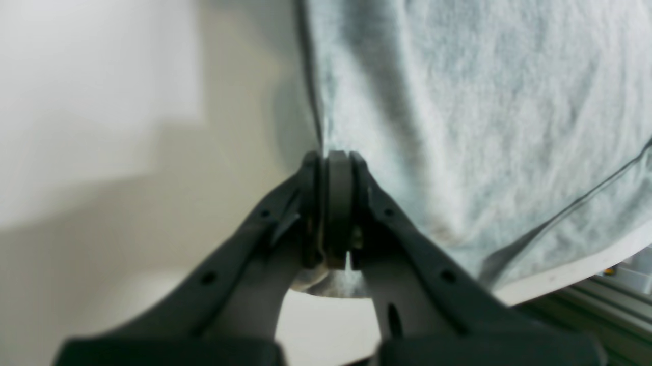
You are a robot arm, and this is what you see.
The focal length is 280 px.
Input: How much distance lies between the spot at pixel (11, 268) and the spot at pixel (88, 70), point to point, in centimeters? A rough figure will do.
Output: 9 centimeters.
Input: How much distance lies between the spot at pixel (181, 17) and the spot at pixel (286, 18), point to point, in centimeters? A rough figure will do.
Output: 5 centimeters.
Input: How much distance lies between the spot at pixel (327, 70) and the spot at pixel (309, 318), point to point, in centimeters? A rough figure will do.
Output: 15 centimeters.
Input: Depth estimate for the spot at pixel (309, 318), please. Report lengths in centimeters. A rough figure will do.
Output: 17 centimeters.
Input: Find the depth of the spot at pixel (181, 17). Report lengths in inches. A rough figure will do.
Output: 5 inches.
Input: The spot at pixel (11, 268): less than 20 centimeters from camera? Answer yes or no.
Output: Yes.
